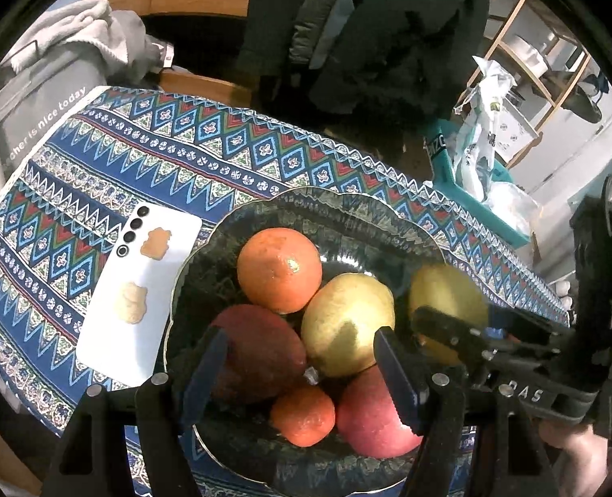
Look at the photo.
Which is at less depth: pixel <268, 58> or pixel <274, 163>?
pixel <274, 163>
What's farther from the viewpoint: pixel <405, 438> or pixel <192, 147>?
pixel <192, 147>
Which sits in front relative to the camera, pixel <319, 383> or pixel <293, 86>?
pixel <319, 383>
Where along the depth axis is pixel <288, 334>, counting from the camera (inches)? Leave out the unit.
5.6
